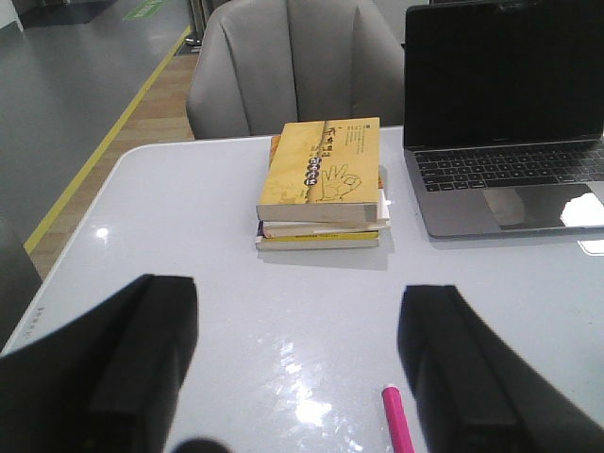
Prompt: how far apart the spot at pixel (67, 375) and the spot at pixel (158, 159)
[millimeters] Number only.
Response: 754

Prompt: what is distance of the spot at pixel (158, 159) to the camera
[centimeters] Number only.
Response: 78.8

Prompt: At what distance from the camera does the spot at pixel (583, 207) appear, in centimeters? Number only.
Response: 58.3

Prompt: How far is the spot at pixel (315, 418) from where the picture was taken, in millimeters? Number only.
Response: 405

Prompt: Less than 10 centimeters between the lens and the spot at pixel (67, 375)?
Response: yes

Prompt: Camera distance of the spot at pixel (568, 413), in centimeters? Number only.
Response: 7.0

